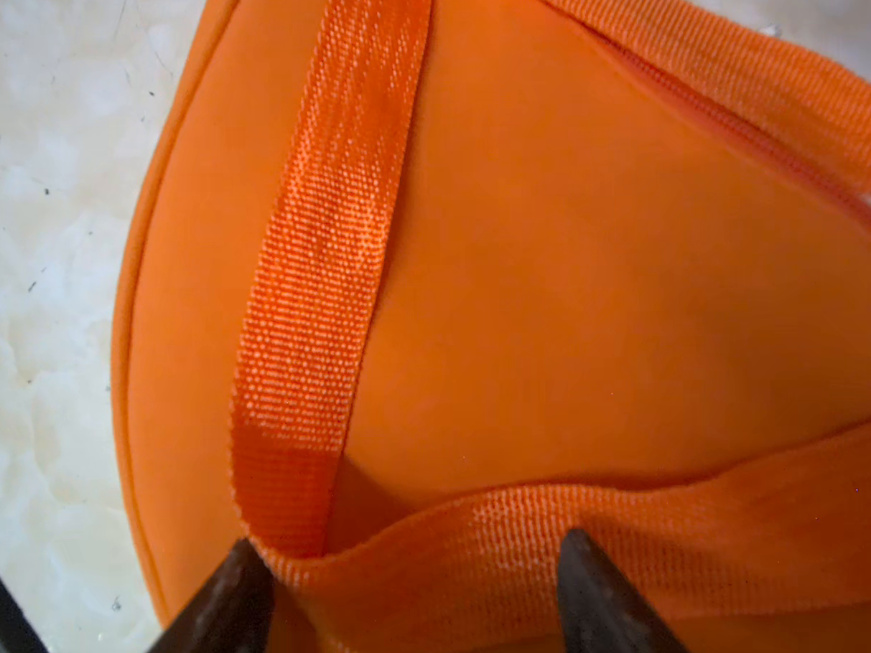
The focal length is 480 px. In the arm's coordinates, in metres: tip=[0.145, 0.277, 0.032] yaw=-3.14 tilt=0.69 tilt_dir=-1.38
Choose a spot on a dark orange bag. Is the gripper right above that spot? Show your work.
Dark orange bag: at (518, 288)
Where the gripper would land: (420, 554)
Offset right in the picture ~ 0.022 m
Offset up in the picture ~ 0.054 m
Picture right, in the arm's axes = (cos(yaw), sin(yaw)) = (cos(-3.14), sin(-3.14)) = (-1.000, -0.002)
Picture up, in the arm's axes = (-sin(yaw), cos(yaw)) = (0.002, -1.000)
Move = offset right * picture right + offset up * picture up = 0.022 * (-1.000, -0.002) + 0.054 * (0.002, -1.000) = (-0.022, -0.054) m
New position = tip + move = (0.145, 0.277) + (-0.022, -0.054) = (0.123, 0.223) m
Distance to move = sqrt((-0.022)**2 + (-0.054)**2) = 0.058 m
Lined up (within 0.02 m)? 0.058 >= 0.02, so no
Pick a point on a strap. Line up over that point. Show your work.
Strap: at (858, 515)
Where the gripper would land: (420, 554)
Offset right in the picture ~ 0.086 m
Offset up in the picture ~ 0.010 m
Picture right, in the arm's axes = (cos(yaw), sin(yaw)) = (cos(-3.14), sin(-3.14)) = (-1.000, -0.002)
Picture up, in the arm's axes = (-sin(yaw), cos(yaw)) = (0.002, -1.000)
Move = offset right * picture right + offset up * picture up = 0.086 * (-1.000, -0.002) + 0.010 * (0.002, -1.000) = (-0.086, -0.010) m
New position = tip + move = (0.145, 0.277) + (-0.086, -0.010) = (0.059, 0.267) m
Distance to move = sqrt((-0.086)**2 + (-0.010)**2) = 0.087 m
Lined up already (within 0.02 m)? 0.087 >= 0.02, so no
